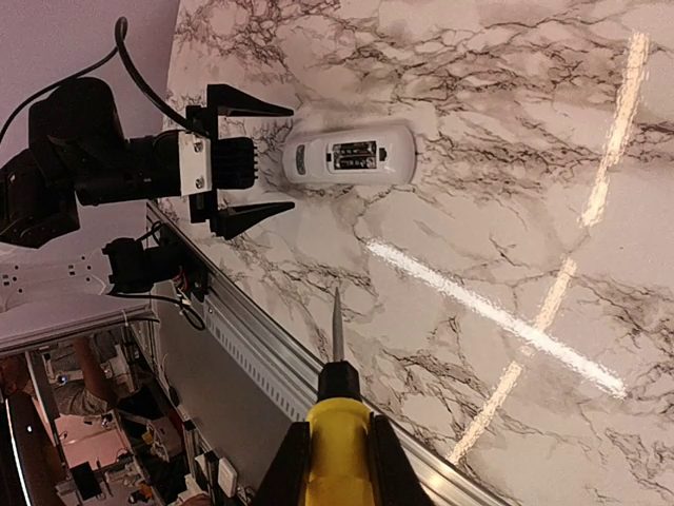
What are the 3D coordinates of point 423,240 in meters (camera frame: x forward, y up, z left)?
(0.275, 0.007, -0.074)

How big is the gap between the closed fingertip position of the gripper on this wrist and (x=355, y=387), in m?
0.01

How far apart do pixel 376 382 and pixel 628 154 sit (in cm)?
28.6

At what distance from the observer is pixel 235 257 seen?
19.01 inches

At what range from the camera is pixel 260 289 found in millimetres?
450

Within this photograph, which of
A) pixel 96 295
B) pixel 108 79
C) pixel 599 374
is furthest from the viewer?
pixel 96 295

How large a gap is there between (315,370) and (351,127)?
0.26 metres

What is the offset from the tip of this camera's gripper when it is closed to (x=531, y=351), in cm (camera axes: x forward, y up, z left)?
(12.9, -2.0, -14.1)

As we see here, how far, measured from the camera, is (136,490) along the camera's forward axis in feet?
8.24

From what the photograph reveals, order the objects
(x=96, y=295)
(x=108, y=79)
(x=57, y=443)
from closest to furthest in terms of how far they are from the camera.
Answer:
(x=108, y=79)
(x=96, y=295)
(x=57, y=443)

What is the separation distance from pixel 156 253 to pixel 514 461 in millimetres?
578

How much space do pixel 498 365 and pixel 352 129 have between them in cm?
22.8

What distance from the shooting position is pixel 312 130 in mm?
339

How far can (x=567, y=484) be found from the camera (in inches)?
7.98

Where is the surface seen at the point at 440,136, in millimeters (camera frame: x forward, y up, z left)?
(248, 83, -82)

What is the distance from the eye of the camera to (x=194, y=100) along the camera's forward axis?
511 mm

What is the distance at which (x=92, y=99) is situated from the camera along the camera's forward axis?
0.660ft

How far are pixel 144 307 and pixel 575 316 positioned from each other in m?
0.89

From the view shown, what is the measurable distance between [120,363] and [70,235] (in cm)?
84.4

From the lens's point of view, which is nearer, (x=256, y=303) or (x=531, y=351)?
(x=531, y=351)

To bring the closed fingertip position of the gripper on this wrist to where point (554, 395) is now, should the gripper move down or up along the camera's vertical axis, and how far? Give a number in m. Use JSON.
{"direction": "down", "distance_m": 0.053}

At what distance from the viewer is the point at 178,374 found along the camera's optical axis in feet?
2.60

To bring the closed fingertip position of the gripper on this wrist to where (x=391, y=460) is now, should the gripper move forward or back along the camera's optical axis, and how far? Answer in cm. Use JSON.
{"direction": "back", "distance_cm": 2.4}

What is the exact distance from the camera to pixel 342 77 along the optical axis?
302mm

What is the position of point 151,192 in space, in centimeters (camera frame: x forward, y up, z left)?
(28.9, 5.0, 15.5)

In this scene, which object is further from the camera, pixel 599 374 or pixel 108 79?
pixel 108 79

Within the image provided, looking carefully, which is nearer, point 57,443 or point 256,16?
point 256,16
